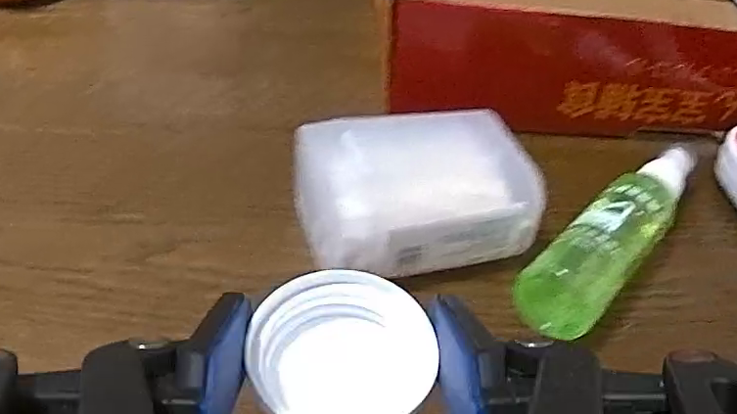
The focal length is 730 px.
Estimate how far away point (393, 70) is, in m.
0.343
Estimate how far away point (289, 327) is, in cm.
14.0
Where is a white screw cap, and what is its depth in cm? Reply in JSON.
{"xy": [341, 377], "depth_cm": 13.5}
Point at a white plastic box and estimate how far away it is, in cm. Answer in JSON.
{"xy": [417, 194], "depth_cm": 26.0}
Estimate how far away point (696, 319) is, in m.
0.260
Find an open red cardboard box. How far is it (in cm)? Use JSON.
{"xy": [632, 57], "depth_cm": 33.4}
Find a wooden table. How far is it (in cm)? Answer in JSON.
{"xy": [35, 164], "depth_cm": 32.2}
